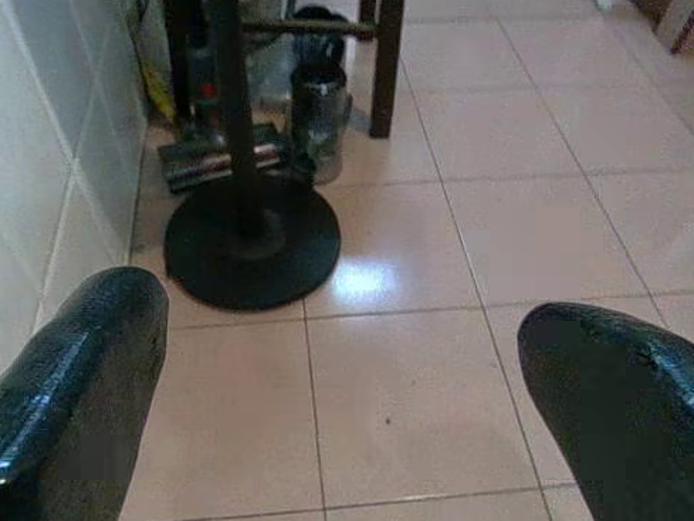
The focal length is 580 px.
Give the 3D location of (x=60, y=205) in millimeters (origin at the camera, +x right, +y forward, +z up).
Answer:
(-307, 598, 59)

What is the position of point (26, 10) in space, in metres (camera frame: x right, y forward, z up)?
(-0.312, 0.543, 0.243)

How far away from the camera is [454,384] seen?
82.2 cm

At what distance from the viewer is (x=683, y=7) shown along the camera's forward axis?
4.239ft

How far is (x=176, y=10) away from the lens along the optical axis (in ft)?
2.801

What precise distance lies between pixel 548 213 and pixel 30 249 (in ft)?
2.648

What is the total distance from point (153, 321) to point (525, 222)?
3.161 ft

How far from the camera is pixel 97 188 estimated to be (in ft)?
2.403

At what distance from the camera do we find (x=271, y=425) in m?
0.767

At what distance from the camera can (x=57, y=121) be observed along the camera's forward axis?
60.3cm

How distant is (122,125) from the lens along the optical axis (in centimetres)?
88.1

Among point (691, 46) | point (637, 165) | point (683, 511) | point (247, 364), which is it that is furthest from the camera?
point (691, 46)

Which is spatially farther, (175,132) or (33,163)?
(175,132)

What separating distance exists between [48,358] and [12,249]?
491 mm

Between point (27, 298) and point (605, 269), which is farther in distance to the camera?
point (605, 269)

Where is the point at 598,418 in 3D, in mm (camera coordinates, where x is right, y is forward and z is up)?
(35, 82, -22)

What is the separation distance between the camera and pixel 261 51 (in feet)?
3.367

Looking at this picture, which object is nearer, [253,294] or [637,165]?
[253,294]

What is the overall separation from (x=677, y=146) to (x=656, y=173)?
10.2 centimetres

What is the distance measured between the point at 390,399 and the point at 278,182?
411mm

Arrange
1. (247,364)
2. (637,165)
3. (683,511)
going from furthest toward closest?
(637,165) → (247,364) → (683,511)

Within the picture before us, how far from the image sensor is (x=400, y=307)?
0.883m

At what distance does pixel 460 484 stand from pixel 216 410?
33.6 centimetres
